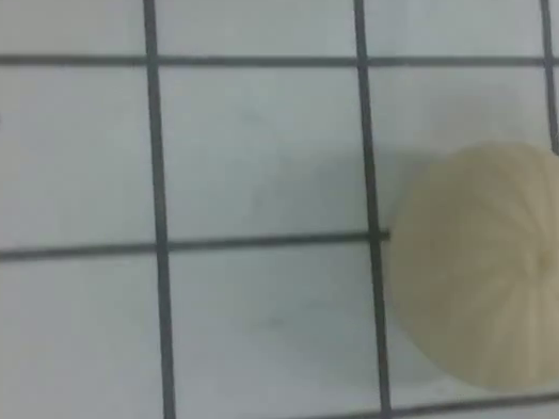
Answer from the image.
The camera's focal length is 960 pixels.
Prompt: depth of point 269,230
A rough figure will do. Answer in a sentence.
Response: Its depth is about 0.22 m.

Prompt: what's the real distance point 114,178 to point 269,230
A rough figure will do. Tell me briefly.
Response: Roughly 0.04 m.

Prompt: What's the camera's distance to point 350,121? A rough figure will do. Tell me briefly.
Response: Somewhere near 0.22 m.

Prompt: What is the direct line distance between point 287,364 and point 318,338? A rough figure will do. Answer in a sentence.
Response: I'd say 0.01 m.

